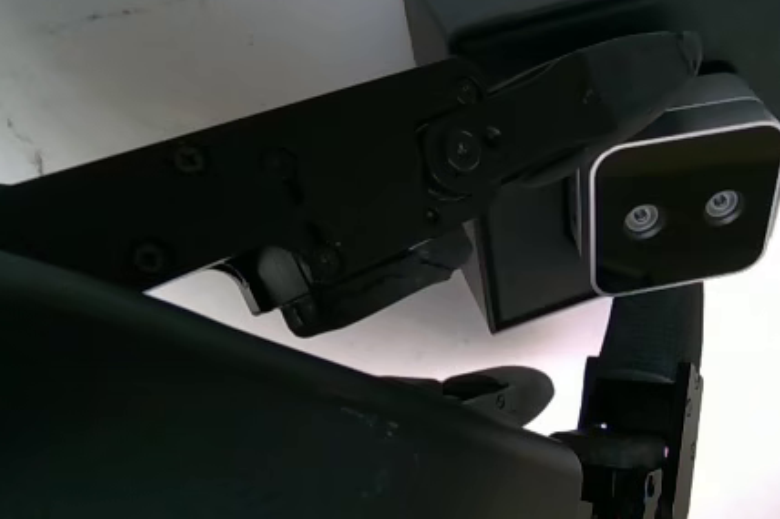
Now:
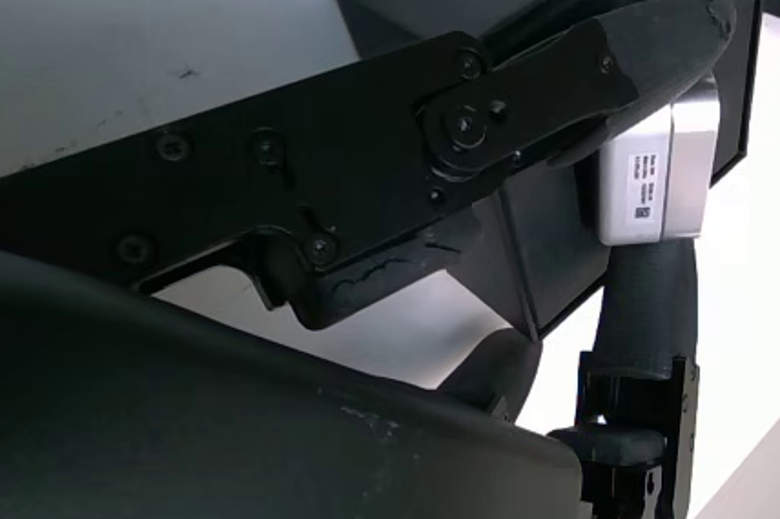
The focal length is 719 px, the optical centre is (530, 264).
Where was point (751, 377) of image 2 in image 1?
[779, 493]
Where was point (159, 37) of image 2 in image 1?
out of view
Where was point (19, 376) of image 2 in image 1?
on the gripper
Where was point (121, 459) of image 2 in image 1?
on the gripper
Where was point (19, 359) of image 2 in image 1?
on the gripper
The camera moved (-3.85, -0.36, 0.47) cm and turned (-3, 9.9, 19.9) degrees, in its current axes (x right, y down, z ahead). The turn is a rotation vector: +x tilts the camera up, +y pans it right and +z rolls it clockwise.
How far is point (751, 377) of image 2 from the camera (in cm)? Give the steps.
Same point in image 1: (779, 493)
Lens distortion: small
Corrected for the turn = (779, 493) rotated by (3, -9.9, -19.9) degrees = (699, 371)
Parallax in x = 699 - 751 = -52 px
Pixels from centre = 699 - 530 = 169 px
Depth = (focal length * move right - pixels from centre * move ahead) / parallax = (719 * (-3.85) - 169 * 0.47) / (-52) = (-2768.15 - 79.43) / (-52) = -2847.58 / (-52) = 54.8 cm
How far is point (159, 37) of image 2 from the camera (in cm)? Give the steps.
Same point in image 1: out of view, so can't triangulate
Depth by eye ~ 11.9 cm
